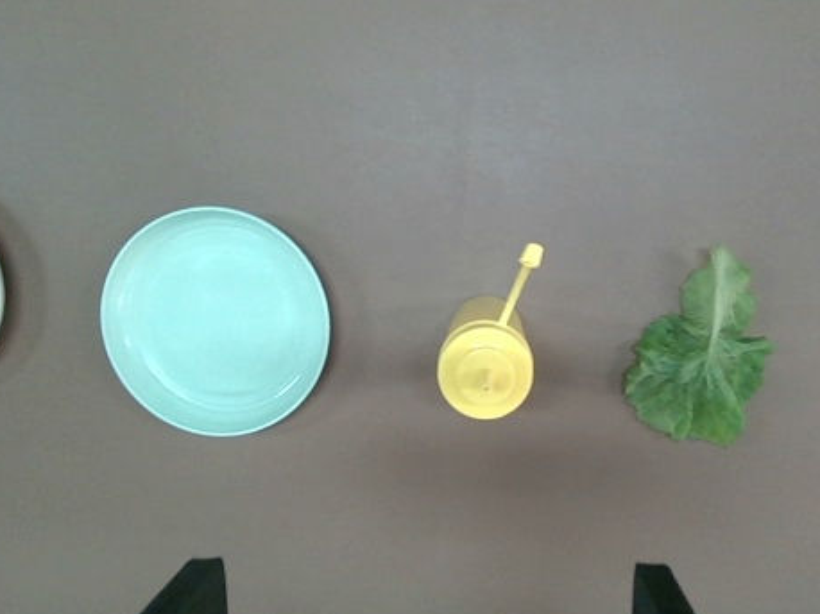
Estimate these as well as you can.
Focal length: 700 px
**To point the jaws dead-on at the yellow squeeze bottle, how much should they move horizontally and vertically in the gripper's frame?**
right by 0.015 metres / up by 0.010 metres

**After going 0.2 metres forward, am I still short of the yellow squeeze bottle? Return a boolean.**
true

